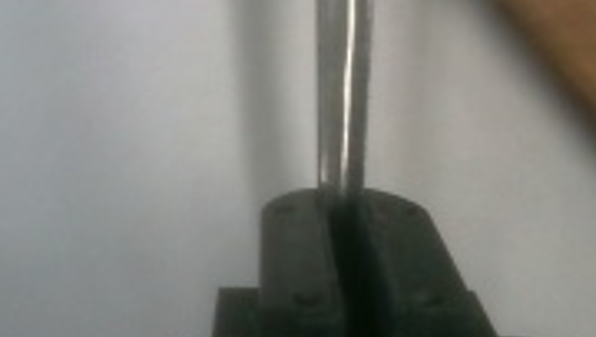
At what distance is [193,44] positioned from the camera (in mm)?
127

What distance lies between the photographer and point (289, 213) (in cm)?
9.6

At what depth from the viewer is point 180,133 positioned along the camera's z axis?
0.418ft

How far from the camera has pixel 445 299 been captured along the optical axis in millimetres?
75

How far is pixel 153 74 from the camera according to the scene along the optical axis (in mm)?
126

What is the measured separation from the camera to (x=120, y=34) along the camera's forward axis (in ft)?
0.411

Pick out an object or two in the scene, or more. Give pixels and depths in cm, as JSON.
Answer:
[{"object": "white table", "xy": [1, 100], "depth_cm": 12.4}, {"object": "thin metal handle", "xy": [342, 1], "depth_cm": 8.7}]

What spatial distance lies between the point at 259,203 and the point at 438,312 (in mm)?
62

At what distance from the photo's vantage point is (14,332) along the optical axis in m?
0.127

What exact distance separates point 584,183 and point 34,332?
10.5cm

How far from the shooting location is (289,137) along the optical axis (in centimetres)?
12.9

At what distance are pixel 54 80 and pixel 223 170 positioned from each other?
0.033 m

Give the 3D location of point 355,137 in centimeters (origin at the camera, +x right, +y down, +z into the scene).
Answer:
(0.7, -0.4, 9.4)

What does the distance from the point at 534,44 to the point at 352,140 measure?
47 millimetres

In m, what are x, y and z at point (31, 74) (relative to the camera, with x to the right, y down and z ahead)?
(-0.047, -0.016, 0.124)
